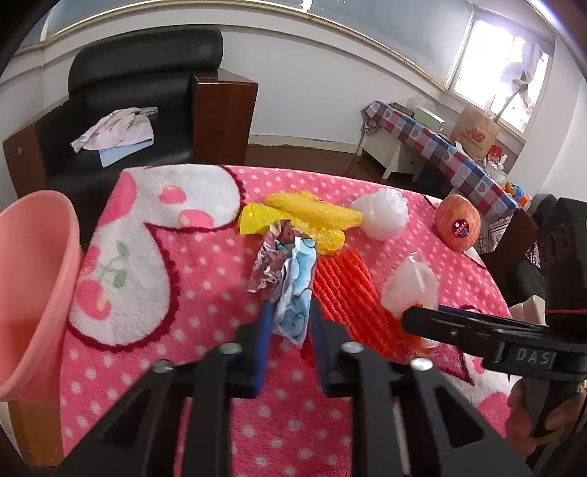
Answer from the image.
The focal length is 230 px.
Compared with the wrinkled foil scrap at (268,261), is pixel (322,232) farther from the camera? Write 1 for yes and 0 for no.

1

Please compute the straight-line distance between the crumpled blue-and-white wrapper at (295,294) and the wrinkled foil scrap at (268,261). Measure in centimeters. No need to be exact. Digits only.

3

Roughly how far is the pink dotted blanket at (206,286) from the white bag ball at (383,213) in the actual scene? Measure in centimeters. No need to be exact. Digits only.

18

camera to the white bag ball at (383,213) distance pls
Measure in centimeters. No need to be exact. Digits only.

21

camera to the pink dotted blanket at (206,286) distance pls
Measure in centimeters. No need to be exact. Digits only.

16

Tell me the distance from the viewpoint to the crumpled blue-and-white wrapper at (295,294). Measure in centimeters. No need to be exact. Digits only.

14

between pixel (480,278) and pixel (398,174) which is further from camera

pixel (398,174)

